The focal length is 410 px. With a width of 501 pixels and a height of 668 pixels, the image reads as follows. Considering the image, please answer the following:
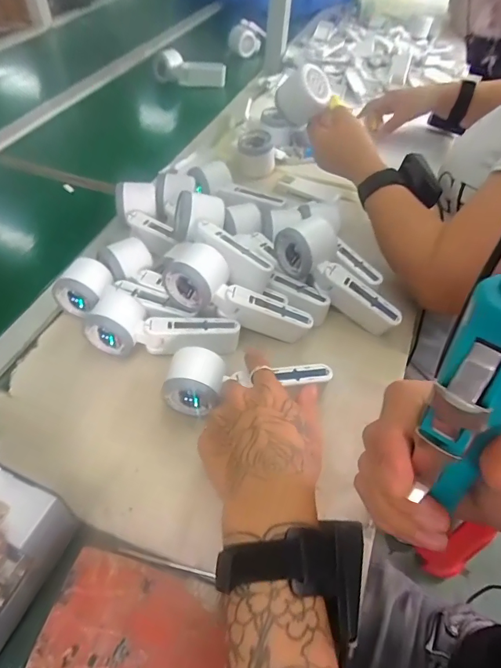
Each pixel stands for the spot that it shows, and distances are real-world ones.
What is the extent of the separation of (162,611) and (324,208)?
0.496m

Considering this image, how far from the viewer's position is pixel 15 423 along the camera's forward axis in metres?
0.396

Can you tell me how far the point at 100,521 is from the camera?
0.343 m

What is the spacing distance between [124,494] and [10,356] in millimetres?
211

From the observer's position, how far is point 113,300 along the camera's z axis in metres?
0.449

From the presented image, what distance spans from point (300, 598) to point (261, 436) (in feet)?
0.336

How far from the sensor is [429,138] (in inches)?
32.90

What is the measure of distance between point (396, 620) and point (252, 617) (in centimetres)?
30.6

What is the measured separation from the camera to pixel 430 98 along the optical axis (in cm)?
78.2

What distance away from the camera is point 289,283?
19.48 inches

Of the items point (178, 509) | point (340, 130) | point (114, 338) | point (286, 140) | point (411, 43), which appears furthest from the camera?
point (411, 43)

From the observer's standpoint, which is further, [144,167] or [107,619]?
[144,167]

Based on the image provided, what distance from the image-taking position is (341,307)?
49.6 centimetres

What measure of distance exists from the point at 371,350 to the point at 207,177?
13.56 inches

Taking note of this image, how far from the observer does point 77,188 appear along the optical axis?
671 mm

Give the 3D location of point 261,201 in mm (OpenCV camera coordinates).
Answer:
(13, -181, 585)

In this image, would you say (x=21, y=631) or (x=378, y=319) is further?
(x=378, y=319)

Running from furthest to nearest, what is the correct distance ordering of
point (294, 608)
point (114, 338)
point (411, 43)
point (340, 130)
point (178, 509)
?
point (411, 43), point (340, 130), point (114, 338), point (178, 509), point (294, 608)

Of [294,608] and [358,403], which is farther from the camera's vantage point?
[358,403]

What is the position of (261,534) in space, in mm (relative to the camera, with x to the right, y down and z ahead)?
(6, 119, 237)

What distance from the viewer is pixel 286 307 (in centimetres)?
46.1

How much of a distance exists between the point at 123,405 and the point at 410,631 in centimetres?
38.3

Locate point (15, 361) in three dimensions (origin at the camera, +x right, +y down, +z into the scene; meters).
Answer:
(-0.256, 0.030, 0.436)
